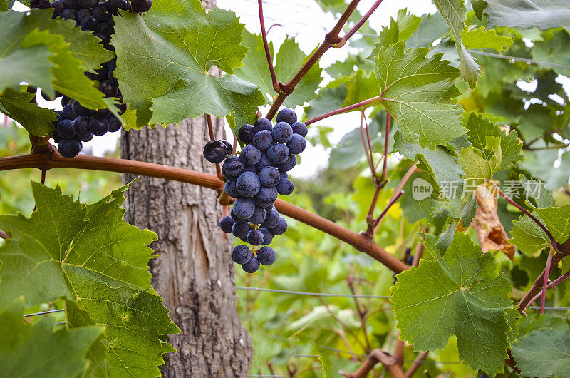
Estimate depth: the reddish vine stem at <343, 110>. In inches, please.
16.9
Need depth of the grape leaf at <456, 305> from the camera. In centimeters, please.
46.6
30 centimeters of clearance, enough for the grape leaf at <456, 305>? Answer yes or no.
yes
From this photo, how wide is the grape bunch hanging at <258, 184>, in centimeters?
6.8
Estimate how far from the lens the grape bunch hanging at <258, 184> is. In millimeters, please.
389
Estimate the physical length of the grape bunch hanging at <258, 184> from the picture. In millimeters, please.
118
